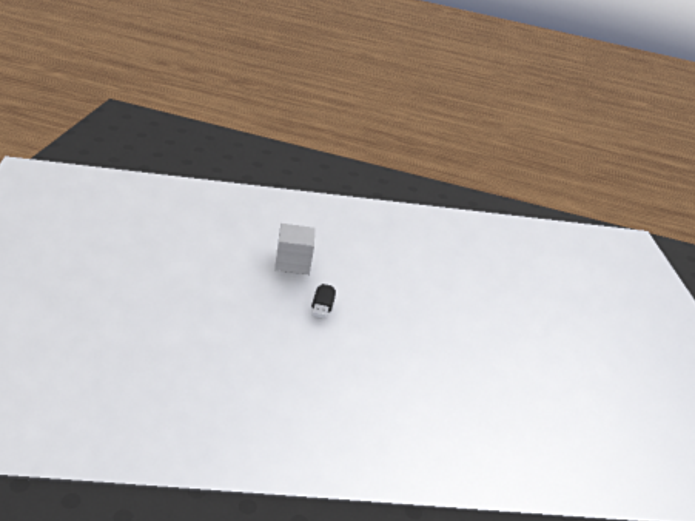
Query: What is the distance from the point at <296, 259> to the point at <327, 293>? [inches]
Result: 1.9
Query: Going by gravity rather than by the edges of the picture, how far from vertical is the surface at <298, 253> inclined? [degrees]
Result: 0
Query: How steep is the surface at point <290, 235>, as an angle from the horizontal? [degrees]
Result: 1
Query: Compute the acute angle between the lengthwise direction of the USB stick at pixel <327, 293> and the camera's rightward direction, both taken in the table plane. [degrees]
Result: 82
